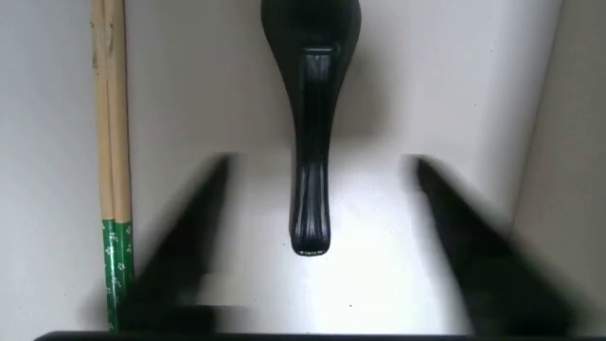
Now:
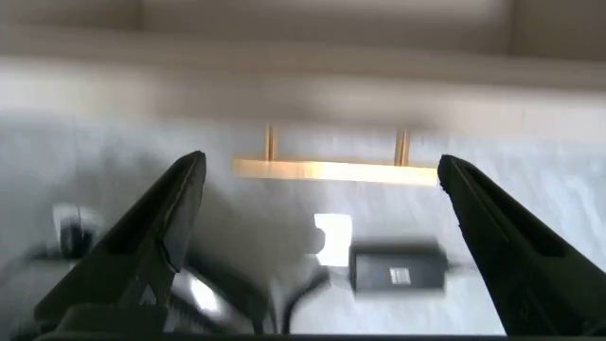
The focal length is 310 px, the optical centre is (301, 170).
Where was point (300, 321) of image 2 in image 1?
out of view
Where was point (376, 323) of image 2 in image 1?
out of view
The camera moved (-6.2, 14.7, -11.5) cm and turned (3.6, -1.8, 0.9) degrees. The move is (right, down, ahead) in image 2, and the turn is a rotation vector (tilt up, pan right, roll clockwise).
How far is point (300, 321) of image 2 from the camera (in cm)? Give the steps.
In image 1: out of view, so can't triangulate
Estimated depth ~ 74.2 cm
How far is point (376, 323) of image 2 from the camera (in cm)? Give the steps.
In image 1: out of view, so can't triangulate
Estimated depth ~ 75.2 cm
